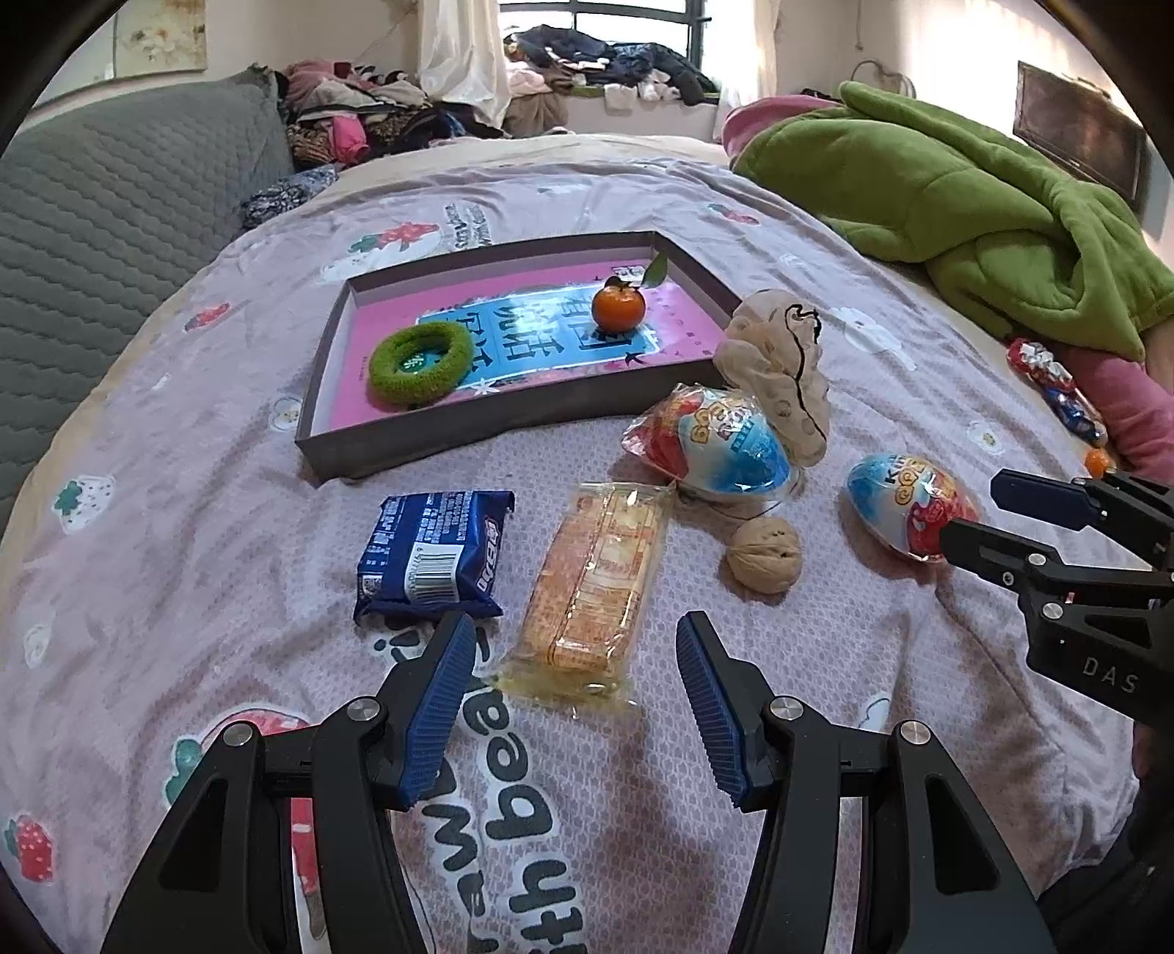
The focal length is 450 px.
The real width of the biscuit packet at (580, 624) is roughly four centimetres.
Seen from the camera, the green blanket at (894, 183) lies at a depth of forty-one centimetres.
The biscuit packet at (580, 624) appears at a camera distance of fifteen centimetres.
